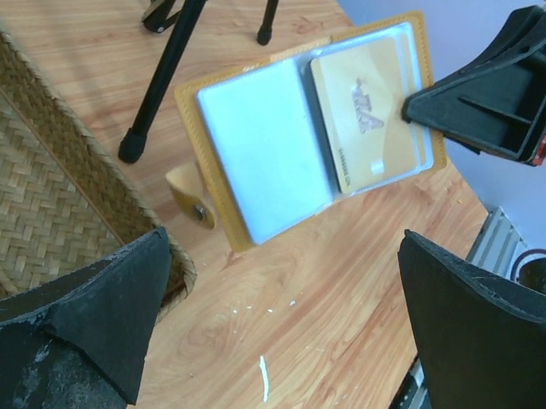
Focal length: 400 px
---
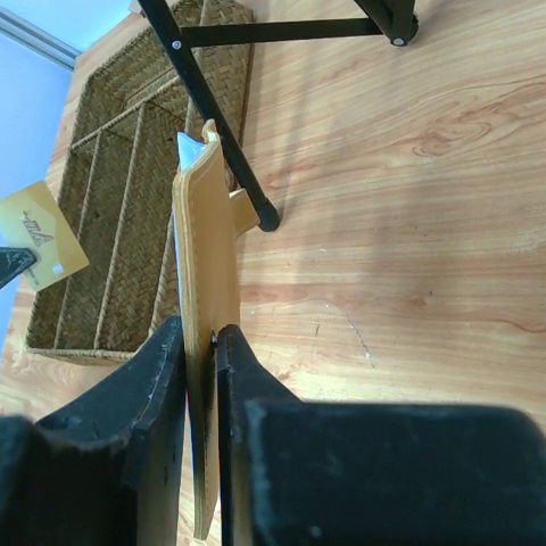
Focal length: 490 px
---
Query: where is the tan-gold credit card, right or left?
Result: left
